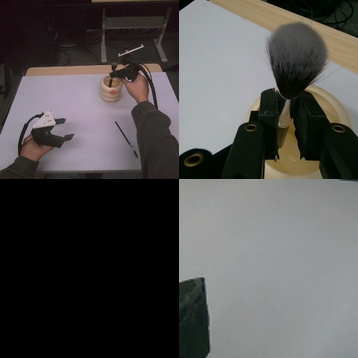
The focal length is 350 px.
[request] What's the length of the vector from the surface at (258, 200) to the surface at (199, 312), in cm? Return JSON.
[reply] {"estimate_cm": 20.0}
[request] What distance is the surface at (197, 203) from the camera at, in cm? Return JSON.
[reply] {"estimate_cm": 28.3}
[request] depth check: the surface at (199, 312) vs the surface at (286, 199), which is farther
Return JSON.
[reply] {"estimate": "surface at (286, 199)"}
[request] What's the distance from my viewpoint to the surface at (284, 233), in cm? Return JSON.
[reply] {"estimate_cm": 25.8}
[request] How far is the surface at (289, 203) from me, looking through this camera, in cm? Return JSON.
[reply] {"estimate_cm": 27.8}
